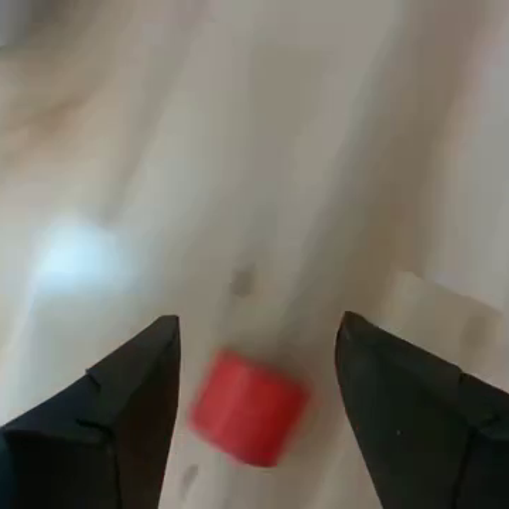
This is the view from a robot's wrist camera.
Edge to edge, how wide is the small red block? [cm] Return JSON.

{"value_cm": 3}

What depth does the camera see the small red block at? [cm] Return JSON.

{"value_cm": 16}

